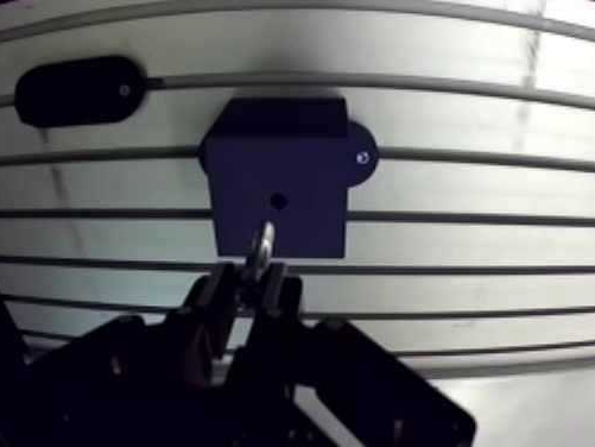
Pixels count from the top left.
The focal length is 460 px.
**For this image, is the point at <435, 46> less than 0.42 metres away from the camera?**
yes

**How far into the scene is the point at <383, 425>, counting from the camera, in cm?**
around 9.5 centimetres

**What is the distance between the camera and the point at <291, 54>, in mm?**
around 268 millimetres

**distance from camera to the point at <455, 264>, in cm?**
around 34.8 centimetres

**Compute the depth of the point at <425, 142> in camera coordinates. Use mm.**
around 293 millimetres

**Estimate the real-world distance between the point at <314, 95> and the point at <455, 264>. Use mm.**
around 175 millimetres

